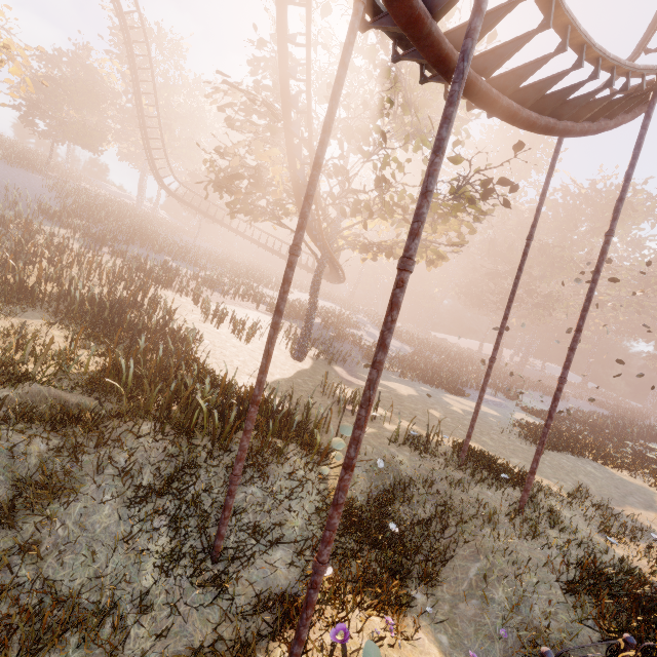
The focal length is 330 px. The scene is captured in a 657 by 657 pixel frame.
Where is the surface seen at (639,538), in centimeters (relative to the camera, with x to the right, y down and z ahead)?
(970, 656, 1026)

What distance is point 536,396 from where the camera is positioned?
4100cm

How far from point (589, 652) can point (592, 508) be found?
7.79m

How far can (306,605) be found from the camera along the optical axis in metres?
4.27

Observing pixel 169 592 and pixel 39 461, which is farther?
pixel 39 461

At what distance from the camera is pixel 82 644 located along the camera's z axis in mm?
4367

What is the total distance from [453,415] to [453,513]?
33.1 feet

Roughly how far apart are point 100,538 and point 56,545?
2.02 feet

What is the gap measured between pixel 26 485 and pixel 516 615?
9124mm

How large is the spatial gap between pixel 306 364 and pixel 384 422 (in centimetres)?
669

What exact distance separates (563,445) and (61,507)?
21.1 meters

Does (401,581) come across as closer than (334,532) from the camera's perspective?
No

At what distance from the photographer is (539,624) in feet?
19.9

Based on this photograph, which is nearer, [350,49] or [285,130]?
[350,49]

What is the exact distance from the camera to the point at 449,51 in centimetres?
491

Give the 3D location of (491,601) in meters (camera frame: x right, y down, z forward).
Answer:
(3.16, 5.29, 6.38)

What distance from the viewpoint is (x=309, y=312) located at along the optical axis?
63.6 ft

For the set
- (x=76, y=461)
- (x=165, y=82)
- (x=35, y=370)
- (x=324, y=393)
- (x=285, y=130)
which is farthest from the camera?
(x=165, y=82)

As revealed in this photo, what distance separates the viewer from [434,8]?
443 cm

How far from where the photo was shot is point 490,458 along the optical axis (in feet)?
38.0

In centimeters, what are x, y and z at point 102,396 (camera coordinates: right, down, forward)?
(-611, 184, 887)

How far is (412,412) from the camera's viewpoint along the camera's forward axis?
16.6m

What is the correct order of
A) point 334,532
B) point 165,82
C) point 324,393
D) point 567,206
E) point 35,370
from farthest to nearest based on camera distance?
point 567,206, point 165,82, point 324,393, point 35,370, point 334,532
